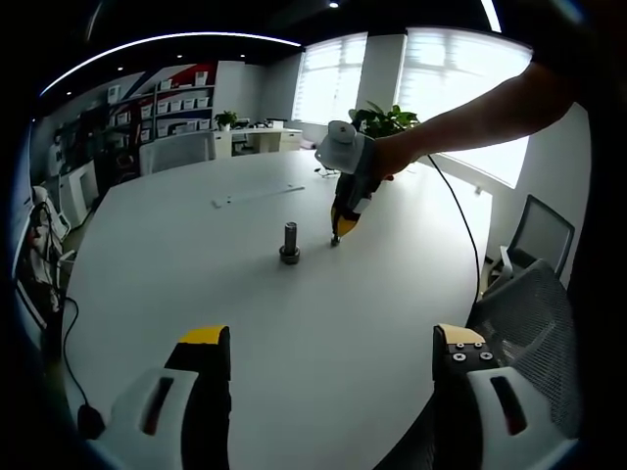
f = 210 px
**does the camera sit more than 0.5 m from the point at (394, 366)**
Nope

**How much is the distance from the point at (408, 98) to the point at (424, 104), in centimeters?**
Approx. 24.4 cm

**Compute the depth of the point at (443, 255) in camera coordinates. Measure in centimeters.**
Approx. 43.7 cm

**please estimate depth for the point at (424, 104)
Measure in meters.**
Approx. 1.902 m

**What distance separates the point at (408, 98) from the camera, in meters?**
Approx. 2.019 m

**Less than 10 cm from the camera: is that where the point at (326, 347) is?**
Nope

